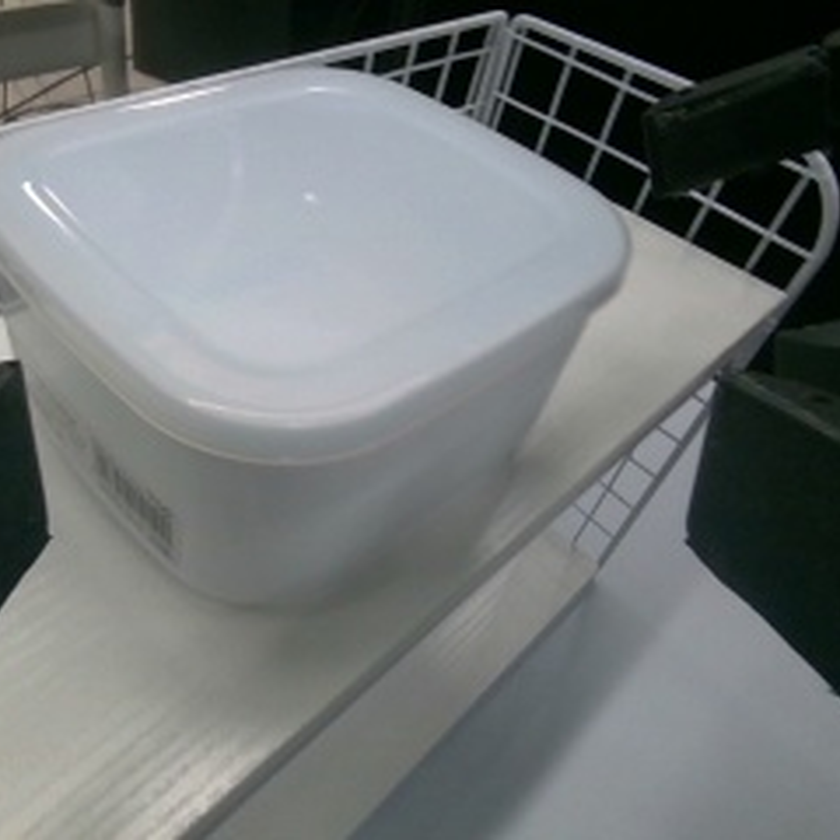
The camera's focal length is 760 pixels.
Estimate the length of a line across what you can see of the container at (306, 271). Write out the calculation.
True size ≈ 13.0 cm
Edges: (59, 444), (484, 130)
Apparent size = √((484 - 59)² + (444 - 130)²) = 528 px
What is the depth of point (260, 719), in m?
0.15
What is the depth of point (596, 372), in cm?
23.7
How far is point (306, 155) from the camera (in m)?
0.18
